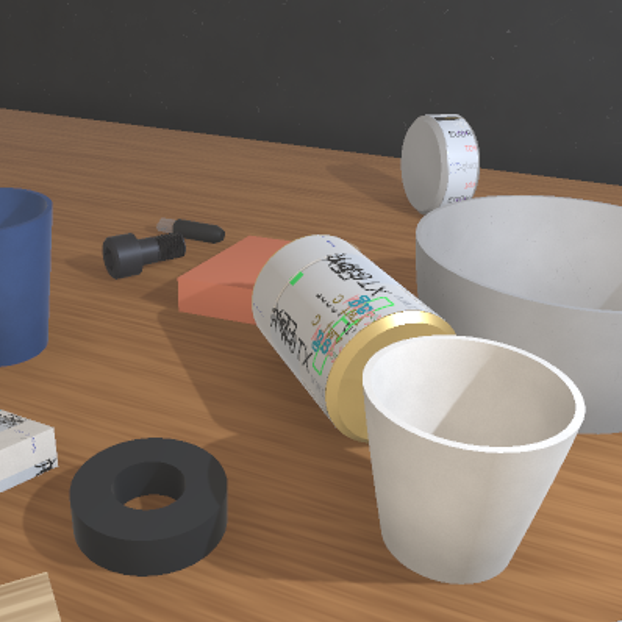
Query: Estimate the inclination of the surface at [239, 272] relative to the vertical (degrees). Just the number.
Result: 80
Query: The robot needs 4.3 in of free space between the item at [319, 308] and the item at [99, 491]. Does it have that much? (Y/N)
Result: N
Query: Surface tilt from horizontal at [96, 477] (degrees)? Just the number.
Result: 0
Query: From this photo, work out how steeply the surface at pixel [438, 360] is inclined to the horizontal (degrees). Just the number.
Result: 81
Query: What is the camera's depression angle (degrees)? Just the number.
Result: 27
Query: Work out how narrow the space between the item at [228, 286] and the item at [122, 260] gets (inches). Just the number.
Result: 0.9
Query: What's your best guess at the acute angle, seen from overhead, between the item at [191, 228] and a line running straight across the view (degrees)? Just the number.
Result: 20
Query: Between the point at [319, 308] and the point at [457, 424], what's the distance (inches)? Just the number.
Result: 3.4
